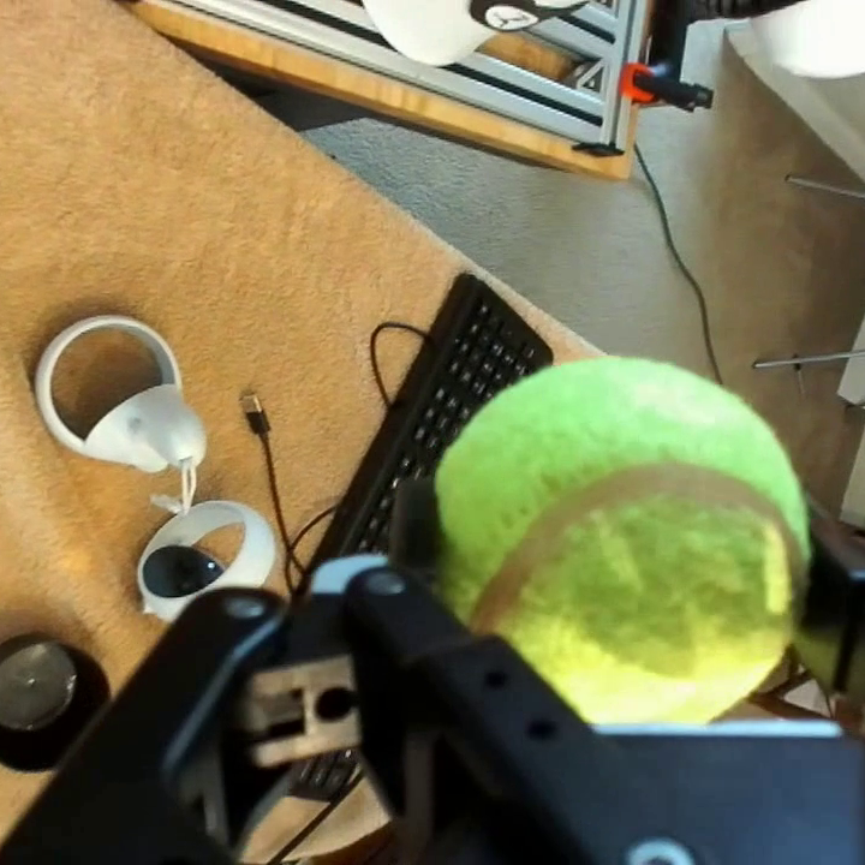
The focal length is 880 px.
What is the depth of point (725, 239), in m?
2.302
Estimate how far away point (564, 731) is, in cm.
8.6
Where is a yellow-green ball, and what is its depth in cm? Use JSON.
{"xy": [648, 620], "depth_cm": 13.5}
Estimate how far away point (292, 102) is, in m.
0.736
